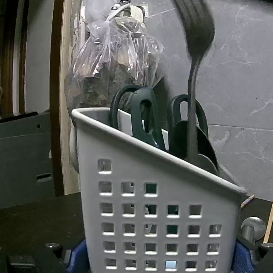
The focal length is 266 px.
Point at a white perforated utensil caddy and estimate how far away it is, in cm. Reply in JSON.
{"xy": [157, 226], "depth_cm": 10.8}
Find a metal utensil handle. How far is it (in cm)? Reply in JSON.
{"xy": [250, 226], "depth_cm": 35.2}
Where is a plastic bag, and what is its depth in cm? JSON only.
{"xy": [115, 52], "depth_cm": 50.3}
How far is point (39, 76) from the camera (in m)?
1.348
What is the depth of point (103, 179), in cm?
10.4
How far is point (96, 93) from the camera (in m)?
0.489
